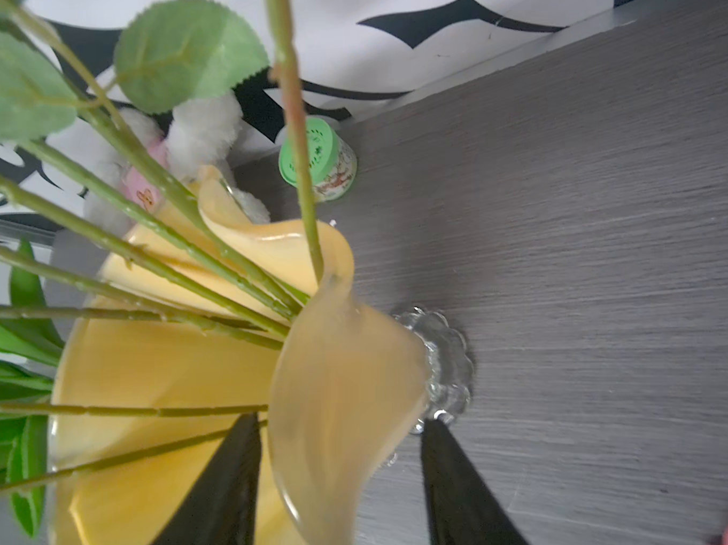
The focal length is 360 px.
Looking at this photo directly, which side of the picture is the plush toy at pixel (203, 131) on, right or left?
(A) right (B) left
(B) left
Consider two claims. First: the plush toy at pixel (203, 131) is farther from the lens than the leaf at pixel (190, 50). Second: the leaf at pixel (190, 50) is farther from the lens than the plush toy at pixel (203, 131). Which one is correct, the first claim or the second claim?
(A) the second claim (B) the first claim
(B) the first claim
